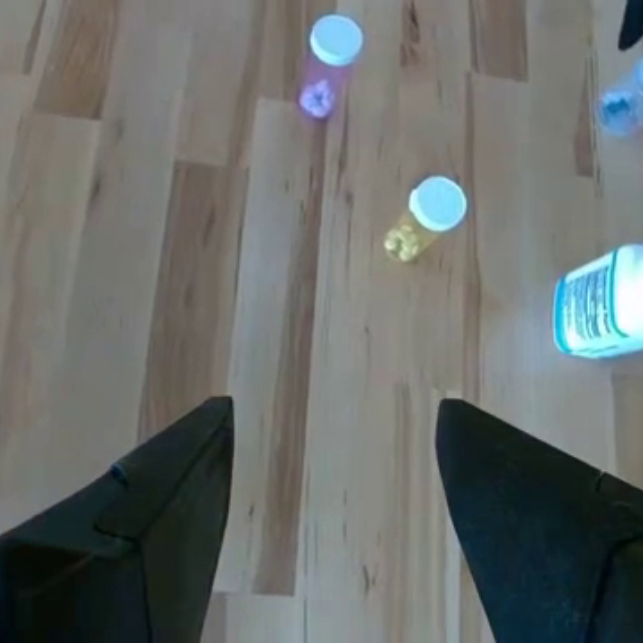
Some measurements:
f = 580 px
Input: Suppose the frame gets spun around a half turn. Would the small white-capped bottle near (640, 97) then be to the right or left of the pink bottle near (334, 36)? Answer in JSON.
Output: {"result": "left"}
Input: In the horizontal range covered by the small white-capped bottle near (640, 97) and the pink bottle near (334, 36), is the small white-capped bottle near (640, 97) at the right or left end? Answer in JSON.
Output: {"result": "right"}
